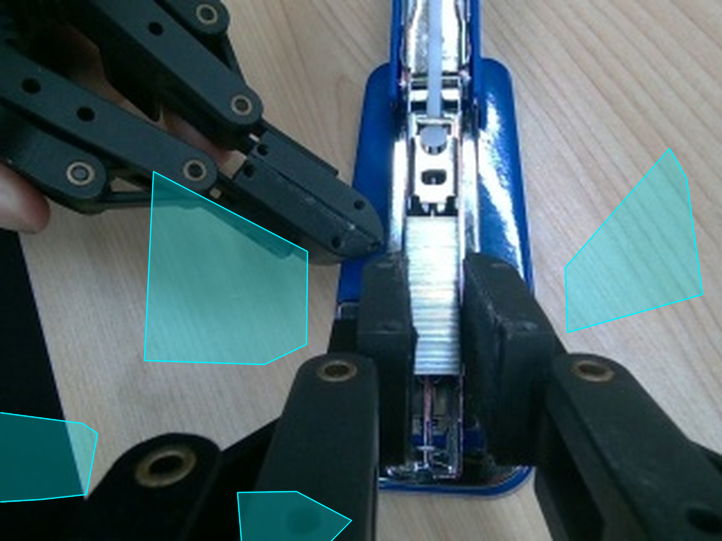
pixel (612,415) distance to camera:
5.8 centimeters
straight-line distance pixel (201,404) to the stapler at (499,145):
12.0 centimeters
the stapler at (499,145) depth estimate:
14.7 centimeters
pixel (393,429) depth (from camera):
7.7 centimeters
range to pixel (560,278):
14.5 centimeters
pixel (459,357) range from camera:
9.6 centimeters
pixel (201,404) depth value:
15.3 centimeters
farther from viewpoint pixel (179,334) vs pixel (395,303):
pixel (179,334)
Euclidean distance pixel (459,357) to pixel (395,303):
2.2 centimeters
